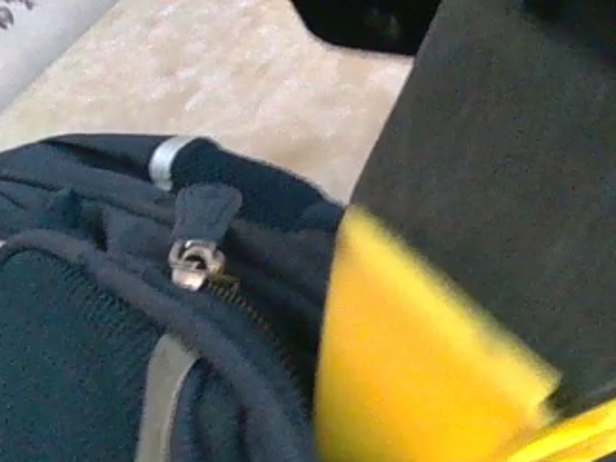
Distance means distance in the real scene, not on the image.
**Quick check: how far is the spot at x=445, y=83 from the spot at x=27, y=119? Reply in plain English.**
Between the spot at x=445, y=83 and the spot at x=27, y=119, the distance is 0.460 metres.

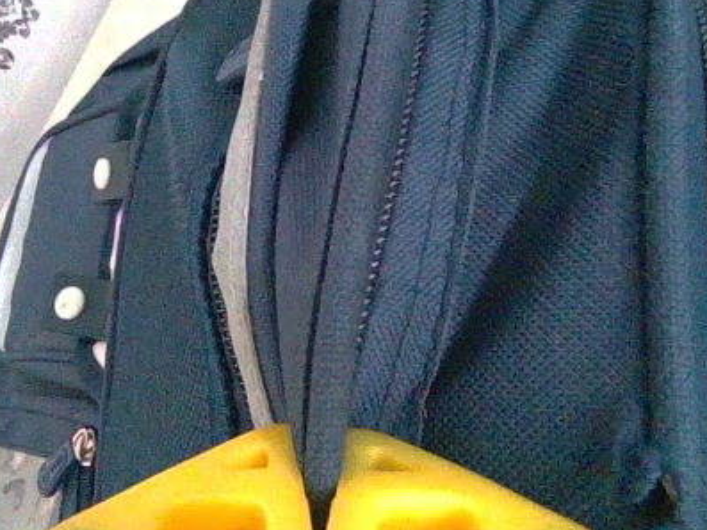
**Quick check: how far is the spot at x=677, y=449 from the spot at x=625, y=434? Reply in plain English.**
Between the spot at x=677, y=449 and the spot at x=625, y=434, the distance is 0.006 metres.

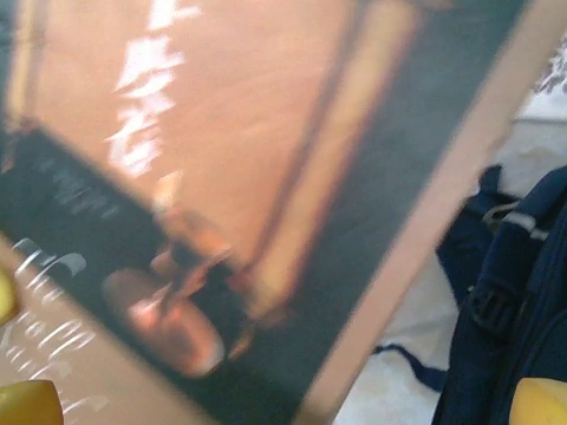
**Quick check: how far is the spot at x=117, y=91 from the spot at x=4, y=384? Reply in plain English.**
Between the spot at x=117, y=91 and the spot at x=4, y=384, the distance is 0.120 metres.

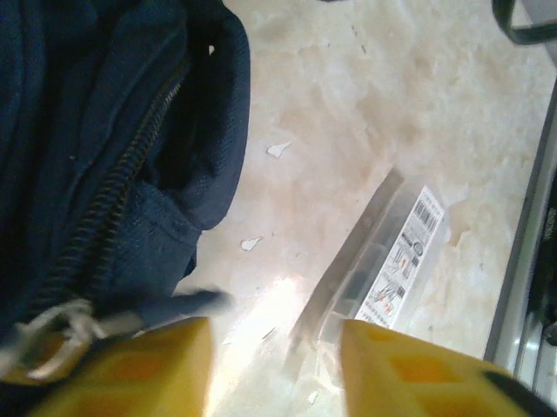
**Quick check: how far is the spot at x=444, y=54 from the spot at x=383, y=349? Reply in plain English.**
Between the spot at x=444, y=54 and the spot at x=383, y=349, the distance is 0.303 metres.

